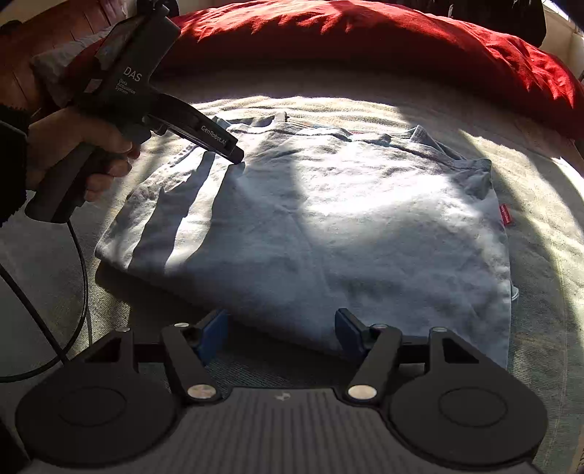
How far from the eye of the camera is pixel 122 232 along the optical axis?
0.787ft

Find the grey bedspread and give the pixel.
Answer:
[540, 225]

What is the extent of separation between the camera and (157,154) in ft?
1.118

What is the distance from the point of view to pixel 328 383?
0.159 meters

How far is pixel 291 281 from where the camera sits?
19.2cm

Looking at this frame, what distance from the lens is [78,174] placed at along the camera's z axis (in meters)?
0.156

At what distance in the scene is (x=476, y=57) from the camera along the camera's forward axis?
0.333 m

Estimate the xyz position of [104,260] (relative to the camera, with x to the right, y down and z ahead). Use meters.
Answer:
(-0.172, 0.009, 0.225)

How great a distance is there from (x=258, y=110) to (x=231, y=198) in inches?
8.30

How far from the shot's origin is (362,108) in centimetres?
35.6

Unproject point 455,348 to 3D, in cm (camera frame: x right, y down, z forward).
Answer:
(5.7, 3.2, 7.3)

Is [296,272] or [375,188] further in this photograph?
[375,188]

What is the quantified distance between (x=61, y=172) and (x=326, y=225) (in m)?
0.211

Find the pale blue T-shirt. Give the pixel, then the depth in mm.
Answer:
(310,225), 219 mm

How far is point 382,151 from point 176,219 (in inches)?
8.89

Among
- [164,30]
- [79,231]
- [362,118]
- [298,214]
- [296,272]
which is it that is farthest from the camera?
[362,118]

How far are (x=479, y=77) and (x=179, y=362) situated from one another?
0.637 metres

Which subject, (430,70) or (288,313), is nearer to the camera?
(288,313)

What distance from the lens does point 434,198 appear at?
0.223 m
